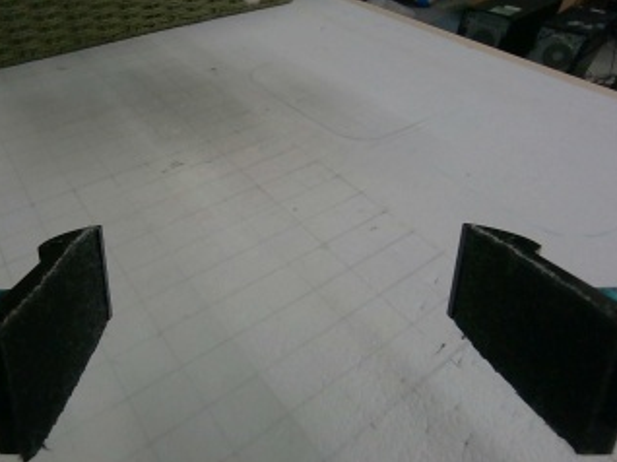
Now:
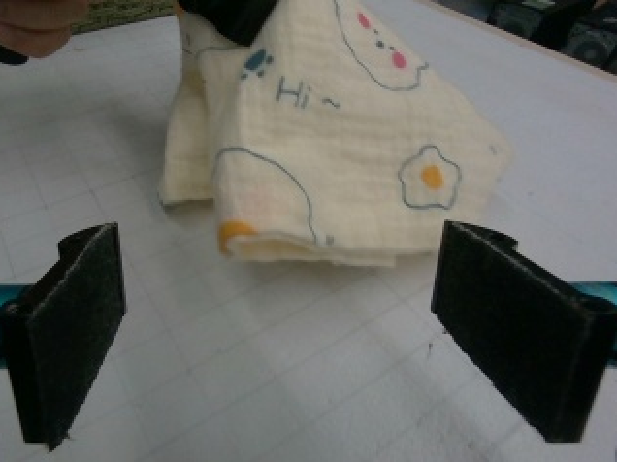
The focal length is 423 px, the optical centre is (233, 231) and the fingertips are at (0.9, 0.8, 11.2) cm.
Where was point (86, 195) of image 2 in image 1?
[69, 194]
